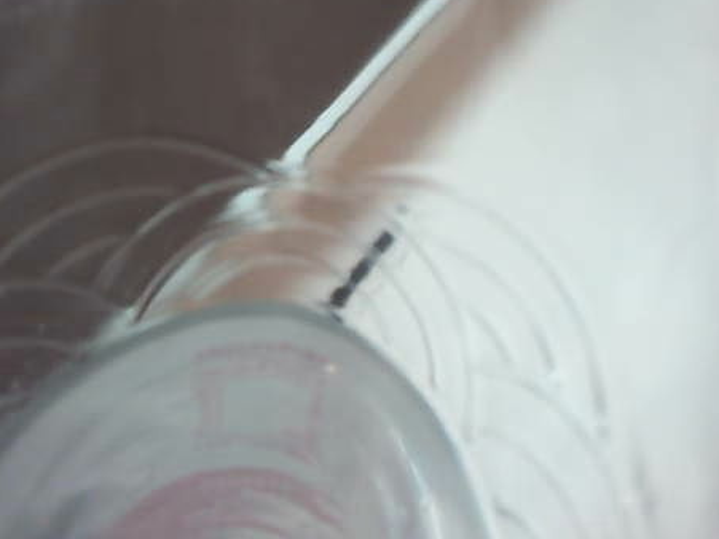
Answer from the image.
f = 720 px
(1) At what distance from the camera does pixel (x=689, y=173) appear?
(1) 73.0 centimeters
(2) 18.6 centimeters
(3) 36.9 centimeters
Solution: 3
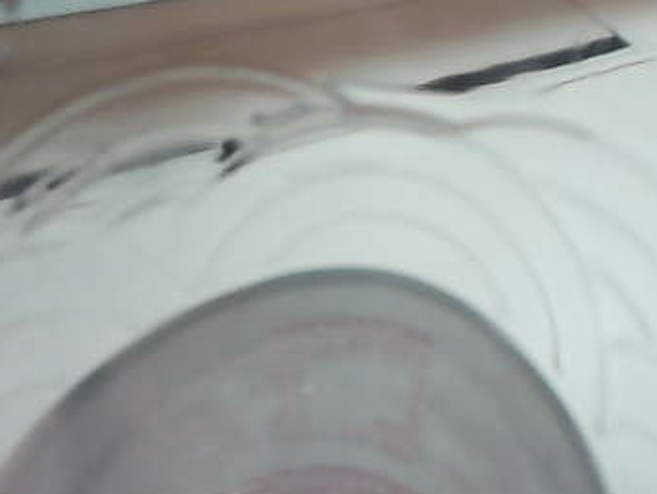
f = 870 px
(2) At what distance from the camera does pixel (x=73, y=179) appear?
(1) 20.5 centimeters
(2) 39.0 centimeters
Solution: 2
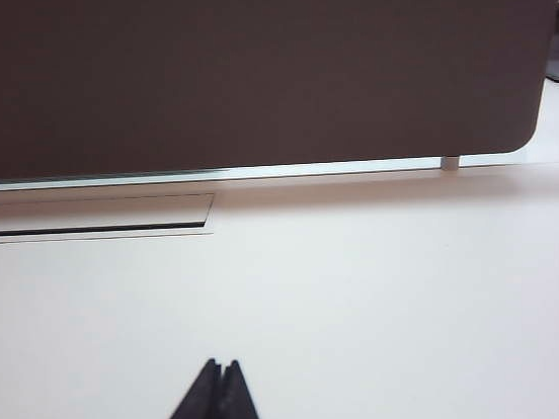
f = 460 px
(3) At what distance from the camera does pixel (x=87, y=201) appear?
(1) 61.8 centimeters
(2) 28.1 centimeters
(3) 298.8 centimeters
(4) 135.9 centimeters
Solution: 1
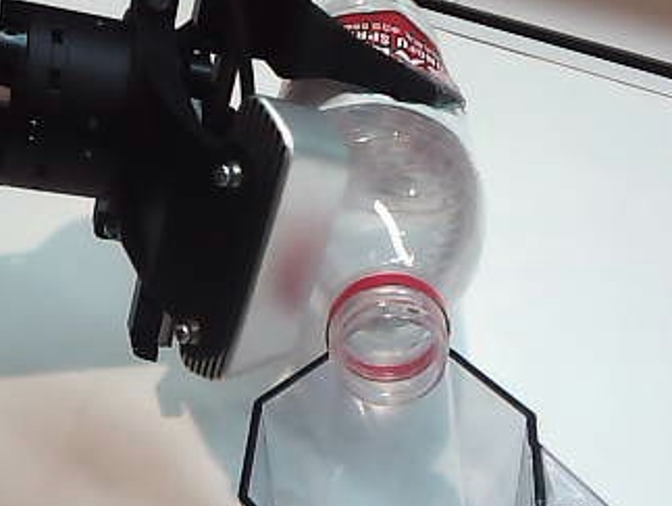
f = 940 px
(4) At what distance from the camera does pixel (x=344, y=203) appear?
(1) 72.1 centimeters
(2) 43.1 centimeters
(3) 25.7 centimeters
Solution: 3
